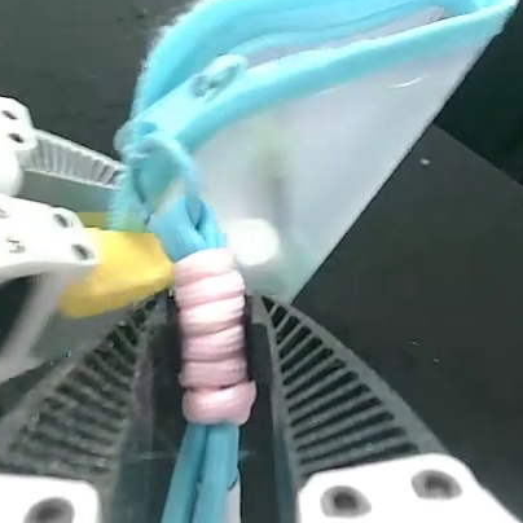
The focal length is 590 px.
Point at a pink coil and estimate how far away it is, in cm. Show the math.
Position in the image: (210, 289)
Edges: (204, 250), (221, 421)
Size in the image = sqrt((221 - 204)**2 + (421 - 250)**2) = 172 px
True size ~ 3.6 cm
Distance = focal length * true size / size in the image = 590 * 3.6 / 172 = 12.3 cm
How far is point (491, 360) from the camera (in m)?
0.345
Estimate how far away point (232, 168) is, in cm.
16.6
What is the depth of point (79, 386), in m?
0.094
